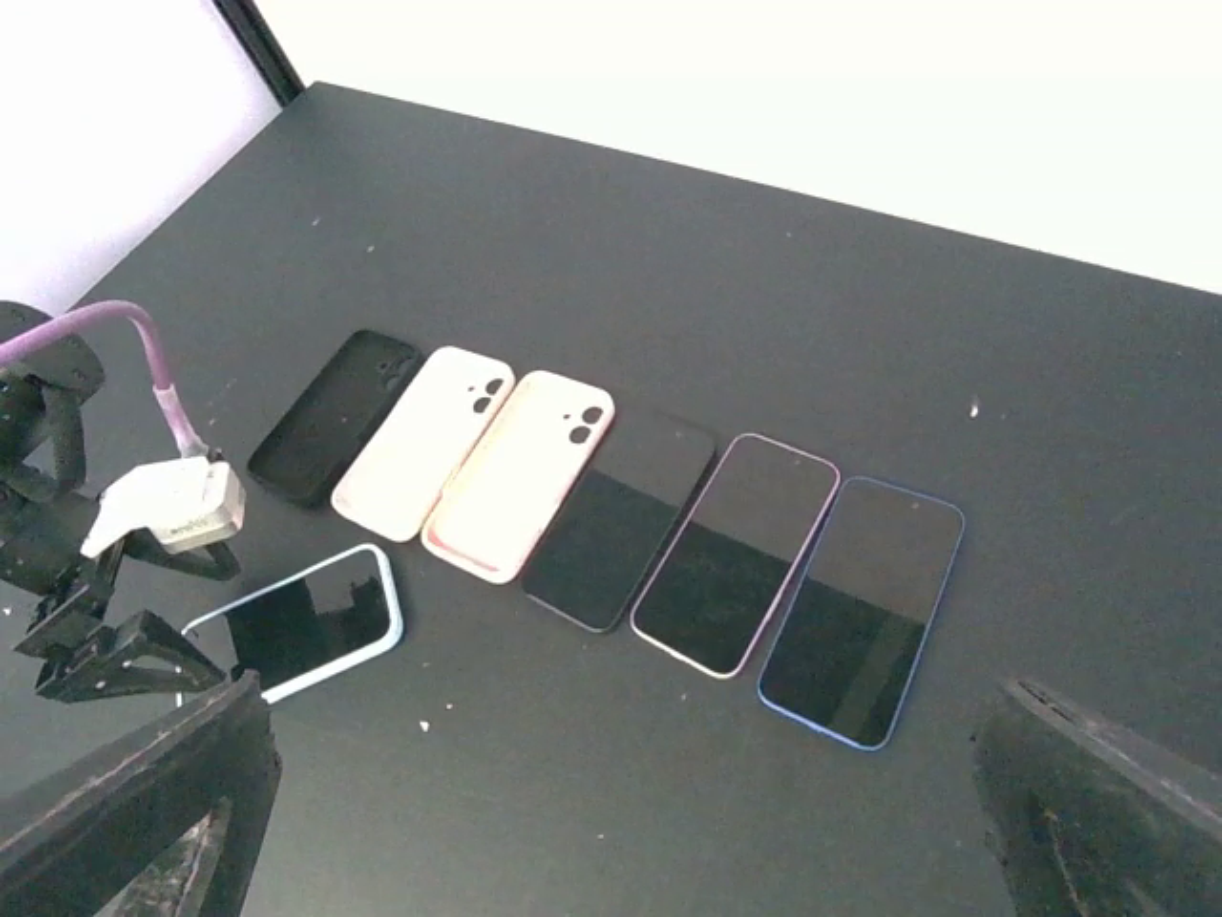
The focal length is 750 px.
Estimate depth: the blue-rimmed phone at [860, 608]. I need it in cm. 41.4 cm
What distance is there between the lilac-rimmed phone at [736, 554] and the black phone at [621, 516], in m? 0.076 m
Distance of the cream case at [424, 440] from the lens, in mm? 541 mm
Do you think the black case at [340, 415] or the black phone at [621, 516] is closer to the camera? the black phone
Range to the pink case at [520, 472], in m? 0.507 m
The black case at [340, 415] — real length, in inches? 6.0 in
